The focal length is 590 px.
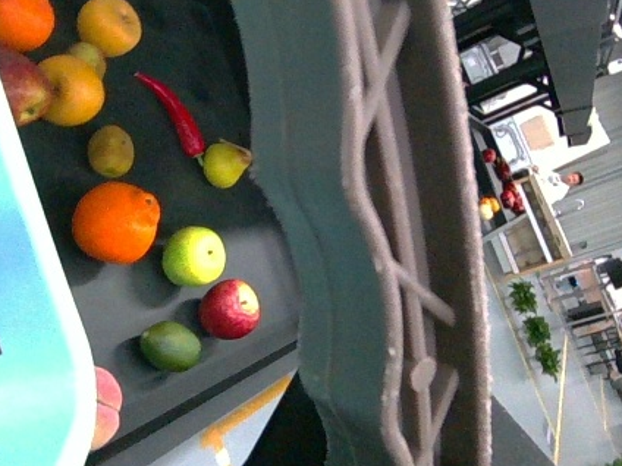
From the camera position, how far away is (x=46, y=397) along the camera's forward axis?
24.0 centimetres

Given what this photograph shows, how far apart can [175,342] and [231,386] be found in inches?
4.03

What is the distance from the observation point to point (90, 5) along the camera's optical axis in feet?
2.505

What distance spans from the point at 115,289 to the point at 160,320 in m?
0.076

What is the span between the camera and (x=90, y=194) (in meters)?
0.660

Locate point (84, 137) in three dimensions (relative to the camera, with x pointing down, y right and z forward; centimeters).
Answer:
(-12.1, -28.4, 73.2)

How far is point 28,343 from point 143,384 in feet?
1.524

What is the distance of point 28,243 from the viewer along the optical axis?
22.6 centimetres

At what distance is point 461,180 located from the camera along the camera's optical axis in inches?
2.52

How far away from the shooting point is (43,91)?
1.998 ft

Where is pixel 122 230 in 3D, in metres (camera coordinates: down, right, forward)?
(-0.003, -0.207, 0.646)

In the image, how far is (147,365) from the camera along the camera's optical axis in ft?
2.302

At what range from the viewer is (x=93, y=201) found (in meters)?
0.650

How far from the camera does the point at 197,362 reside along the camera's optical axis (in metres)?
0.719

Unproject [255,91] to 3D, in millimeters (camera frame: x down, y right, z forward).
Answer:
(-16, -6, 66)
